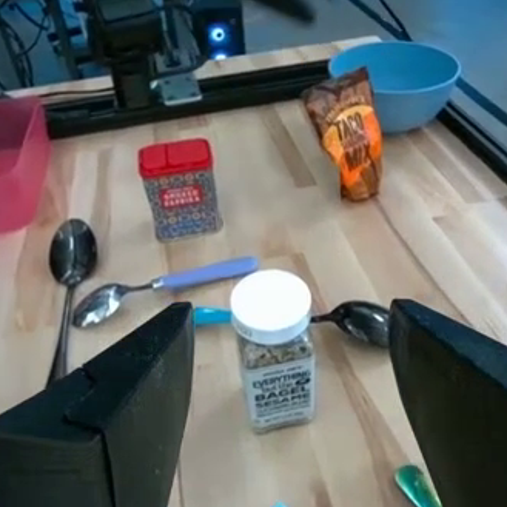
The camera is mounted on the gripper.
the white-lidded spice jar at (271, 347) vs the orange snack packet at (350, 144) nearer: The white-lidded spice jar
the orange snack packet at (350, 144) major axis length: 12.2 cm
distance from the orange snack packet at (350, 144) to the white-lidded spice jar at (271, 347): 27.0 cm
